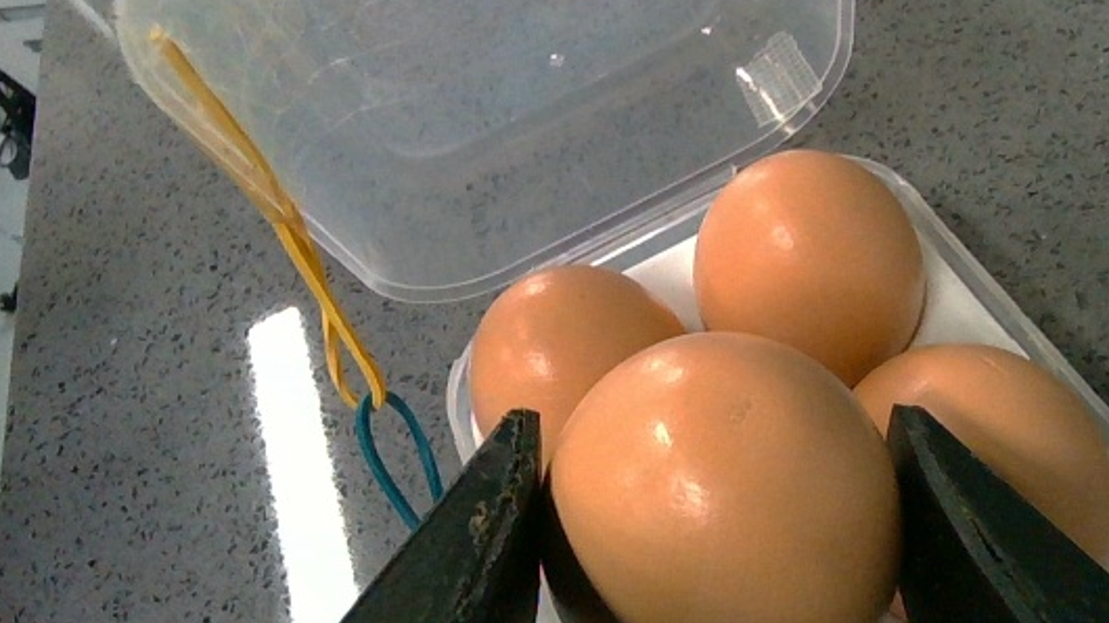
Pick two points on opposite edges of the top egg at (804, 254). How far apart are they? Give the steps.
Real size: about 4.0 cm
Edge pixels: (708, 215), (921, 301)
Size in pixels = sqrt((921 - 708)^2 + (301 - 215)^2) = 230 px
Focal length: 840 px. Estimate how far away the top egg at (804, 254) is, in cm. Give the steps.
Depth = focal length * real size / size in pixels = 840 * 4.0 / 230 = 14.6 cm
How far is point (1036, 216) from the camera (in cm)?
19.6
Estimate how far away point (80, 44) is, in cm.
37.3
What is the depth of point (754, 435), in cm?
8.5
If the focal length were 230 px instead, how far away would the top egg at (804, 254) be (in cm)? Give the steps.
Depth = focal length * real size / size in pixels = 230 * 4.0 / 230 = 4.0 cm
